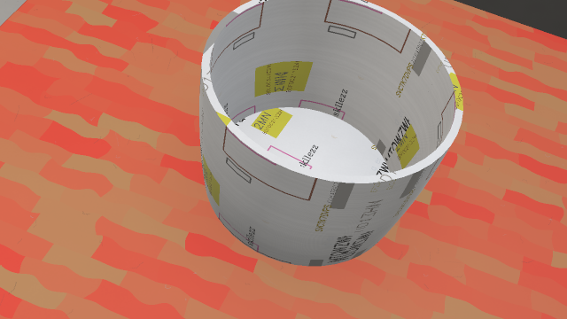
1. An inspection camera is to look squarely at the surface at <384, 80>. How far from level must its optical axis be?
4 deg
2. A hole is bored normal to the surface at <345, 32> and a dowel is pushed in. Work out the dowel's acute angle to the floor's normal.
88 deg
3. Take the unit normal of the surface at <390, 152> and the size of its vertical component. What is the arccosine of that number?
81 deg
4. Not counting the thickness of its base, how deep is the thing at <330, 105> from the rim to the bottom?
0.070 m
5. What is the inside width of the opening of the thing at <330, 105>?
0.103 m
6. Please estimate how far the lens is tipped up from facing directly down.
39 deg
